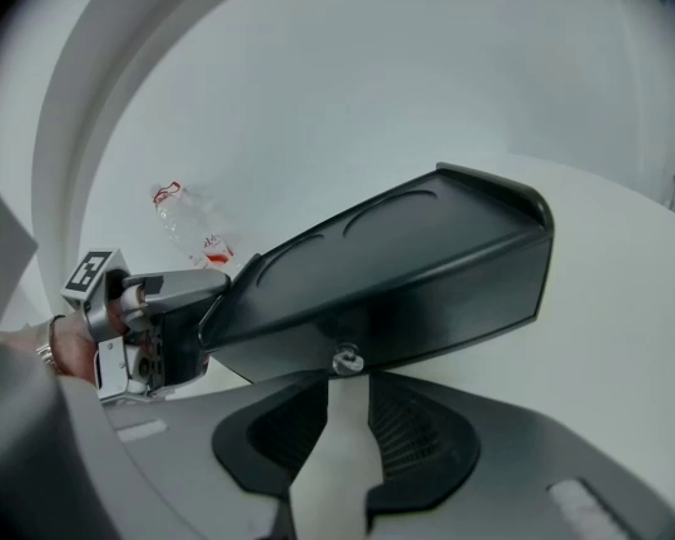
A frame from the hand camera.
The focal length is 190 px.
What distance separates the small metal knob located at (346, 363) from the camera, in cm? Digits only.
10.5
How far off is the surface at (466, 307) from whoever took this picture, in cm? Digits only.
9.4
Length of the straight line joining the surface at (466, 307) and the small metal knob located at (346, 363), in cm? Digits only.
7.8
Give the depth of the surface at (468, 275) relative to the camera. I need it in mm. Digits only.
70
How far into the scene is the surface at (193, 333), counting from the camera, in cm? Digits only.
15.7
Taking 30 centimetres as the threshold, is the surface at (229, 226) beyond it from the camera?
yes
